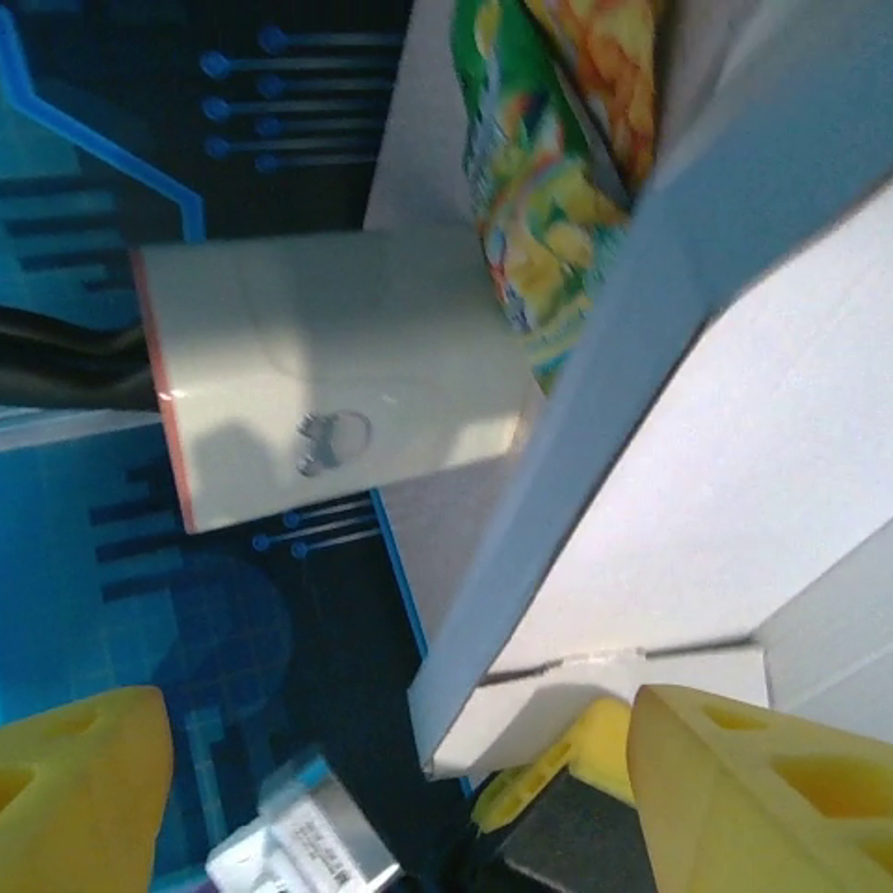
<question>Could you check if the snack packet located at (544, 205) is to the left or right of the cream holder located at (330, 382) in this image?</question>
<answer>right</answer>
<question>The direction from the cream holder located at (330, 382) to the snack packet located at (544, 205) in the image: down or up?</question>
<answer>up</answer>
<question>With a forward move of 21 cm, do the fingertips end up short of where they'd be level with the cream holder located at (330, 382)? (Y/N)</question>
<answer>Y.</answer>
